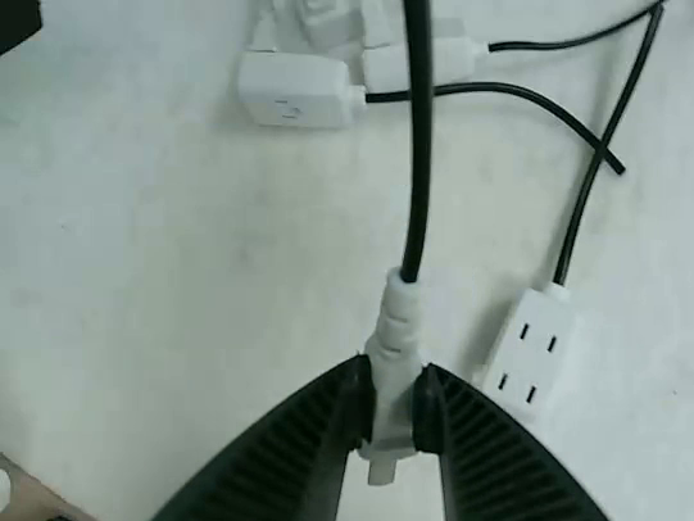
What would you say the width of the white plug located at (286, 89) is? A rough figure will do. 3 cm
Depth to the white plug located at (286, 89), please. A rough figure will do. 26 cm
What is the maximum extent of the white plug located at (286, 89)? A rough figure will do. 6 cm
